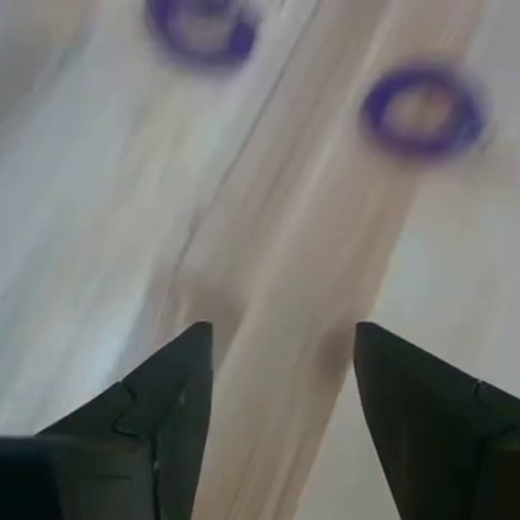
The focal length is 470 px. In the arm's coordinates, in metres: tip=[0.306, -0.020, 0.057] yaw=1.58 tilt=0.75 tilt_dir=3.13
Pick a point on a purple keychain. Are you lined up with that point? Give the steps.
Purple keychain: pixel (416, 78)
Going straight down, the gripper lands at: (268, 391)
Error right in the picture: about 0.075 m
Error up in the picture: about 0.150 m
Picture right, in the arm's axes = (cos(yaw), sin(yaw)) = (cos(1.58), sin(1.58)) = (-0.009, 1.000)
Picture up, in the arm's axes = (-sin(yaw), cos(yaw)) = (-1.000, -0.009)
Move = error right * picture right + error up * picture up = 0.075 * (-0.009, 1.000) + 0.150 * (-1.000, -0.009) = (-0.151, 0.074) m
New position = tip + move = (0.306, -0.020) + (-0.151, 0.074) = (0.155, 0.054) m
Length of the move = sqrt((-0.151)^2 + 0.074^2) = 0.168 m
Lined up (within 0.02 m)? 0.168 >= 0.02, so no
